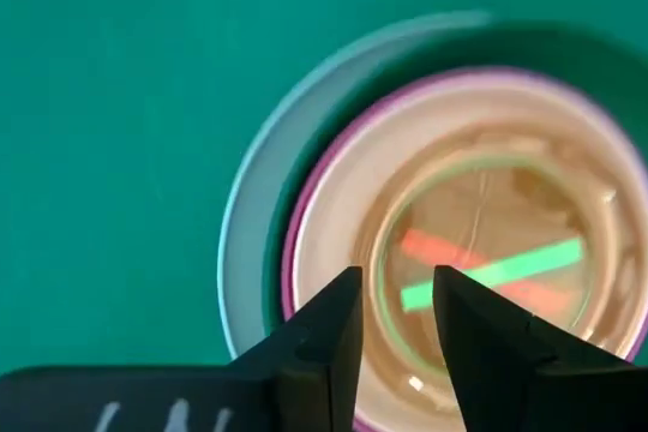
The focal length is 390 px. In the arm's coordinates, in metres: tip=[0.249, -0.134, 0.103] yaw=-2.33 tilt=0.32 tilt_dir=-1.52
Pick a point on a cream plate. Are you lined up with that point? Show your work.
Cream plate: at (331, 228)
Spot straight below the gripper: (346, 242)
Offset right in the image ≈ -0.007 m
Offset up in the image ≈ 0.007 m
Image right, in the arm's axes = (cos(yaw), sin(yaw)) = (cos(-2.33), sin(-2.33)) = (-0.688, -0.725)
Image up, in the arm's axes = (-sin(yaw), cos(yaw)) = (0.725, -0.688)
Move = offset right × image right + offset up × image up = -0.007 × (-0.688, -0.725) + 0.007 × (0.725, -0.688) = (0.010, 0.000) m
Goal = tip + move = (0.249, -0.134) + (0.010, 0.000) = (0.259, -0.134) m
Distance to move = √(0.010² + 0.000²) = 0.010 m
Lined up (within 0.02 m)? 0.010 < 0.02, so yes
